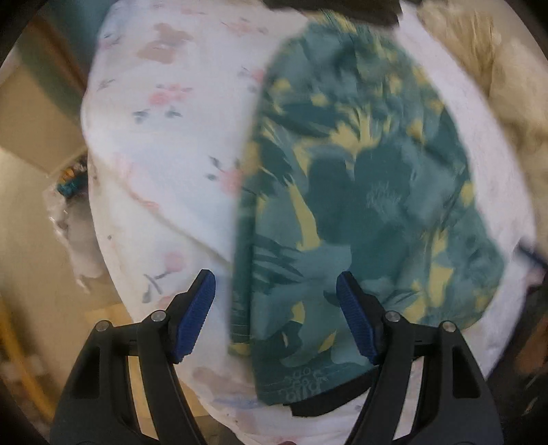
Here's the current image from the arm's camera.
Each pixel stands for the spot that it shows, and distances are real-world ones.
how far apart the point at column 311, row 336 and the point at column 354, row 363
Best guess: 0.043 metres.
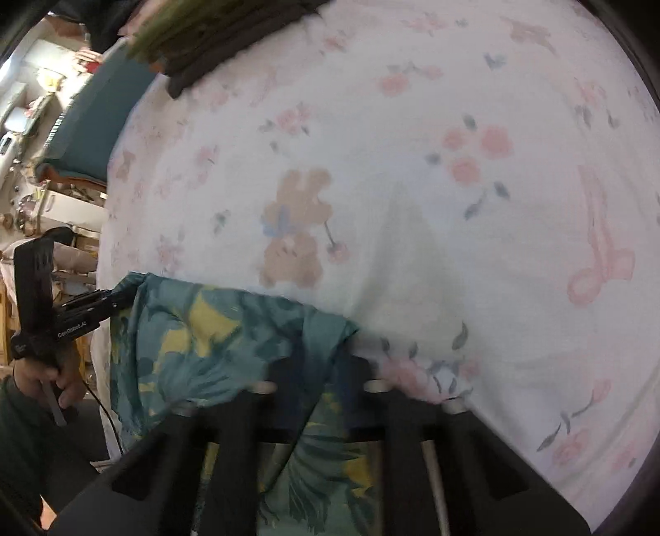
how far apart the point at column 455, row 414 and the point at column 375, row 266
Best guess: 0.079 metres.
